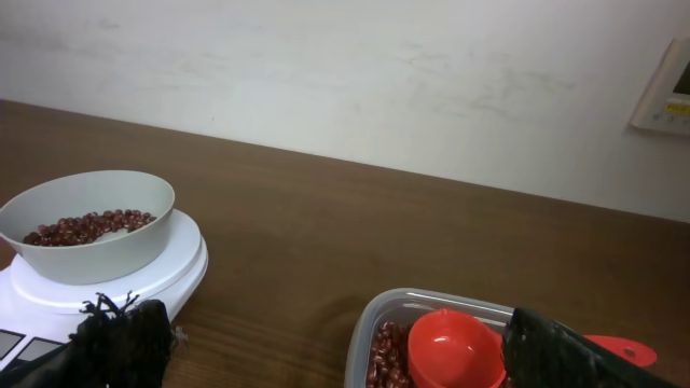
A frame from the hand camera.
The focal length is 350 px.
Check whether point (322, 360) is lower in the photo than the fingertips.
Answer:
yes
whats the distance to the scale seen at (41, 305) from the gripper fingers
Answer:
around 280 millimetres
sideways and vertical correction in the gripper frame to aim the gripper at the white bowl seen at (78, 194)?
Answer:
left by 245 millimetres / down by 63 millimetres
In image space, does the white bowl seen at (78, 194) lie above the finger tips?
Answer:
yes
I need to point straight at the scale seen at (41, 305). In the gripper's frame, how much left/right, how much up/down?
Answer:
left by 224 millimetres / down by 112 millimetres
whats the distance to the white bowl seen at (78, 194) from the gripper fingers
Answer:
around 333 millimetres
